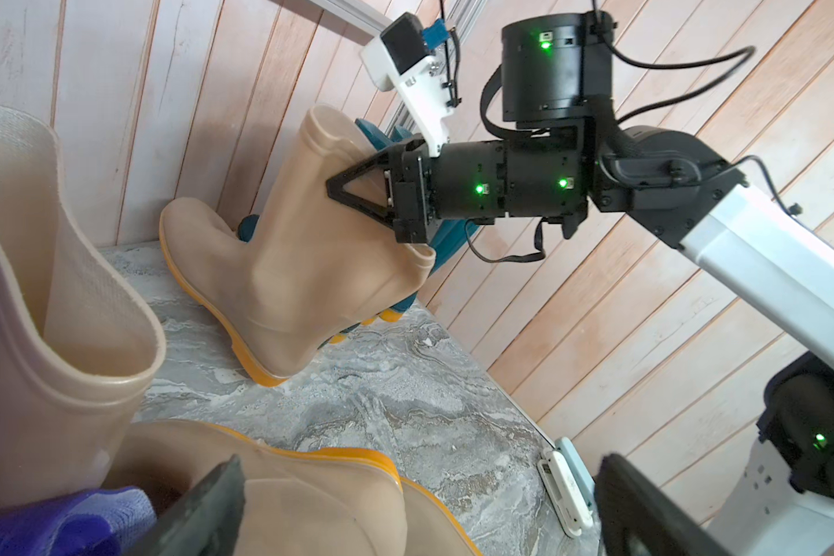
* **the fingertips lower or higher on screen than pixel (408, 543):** higher
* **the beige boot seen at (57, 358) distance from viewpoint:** 12.9 cm
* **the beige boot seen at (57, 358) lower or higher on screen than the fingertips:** higher
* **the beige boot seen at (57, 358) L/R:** left
